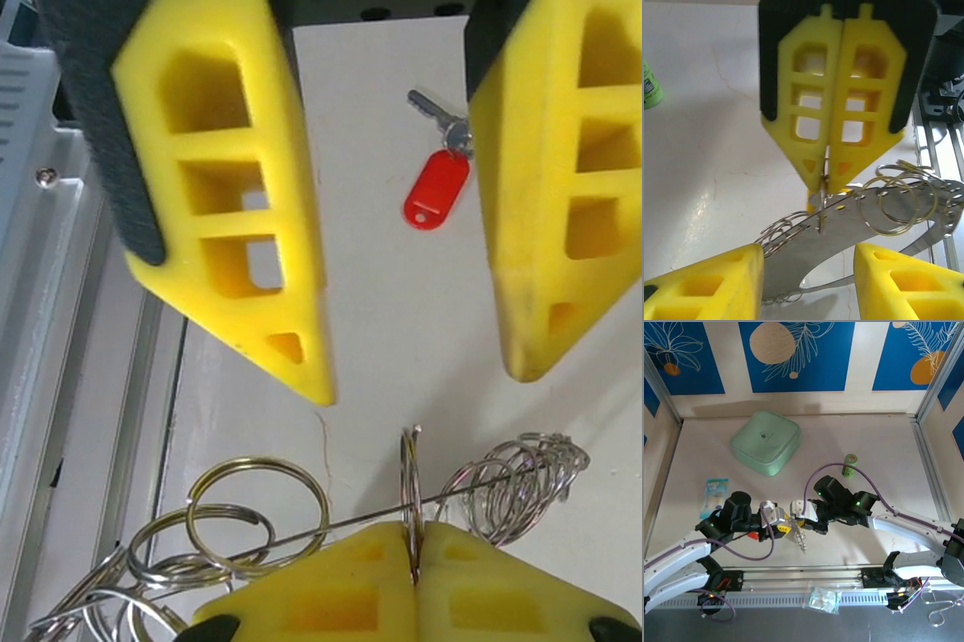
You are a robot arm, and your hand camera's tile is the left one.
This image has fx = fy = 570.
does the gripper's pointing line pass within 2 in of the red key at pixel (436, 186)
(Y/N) Y
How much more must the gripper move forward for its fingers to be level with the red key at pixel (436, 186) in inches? 8.7 in
